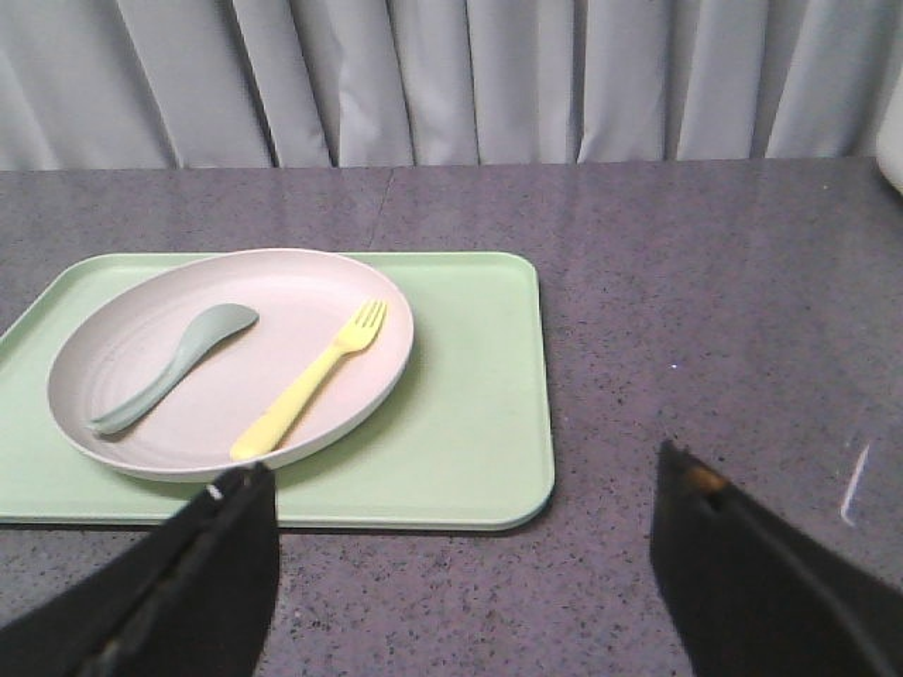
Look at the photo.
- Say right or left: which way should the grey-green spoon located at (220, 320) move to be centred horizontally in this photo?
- right
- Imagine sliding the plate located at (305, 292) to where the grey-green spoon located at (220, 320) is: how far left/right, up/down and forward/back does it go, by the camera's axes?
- left by 5.0 cm, down by 2.1 cm and back by 3.9 cm
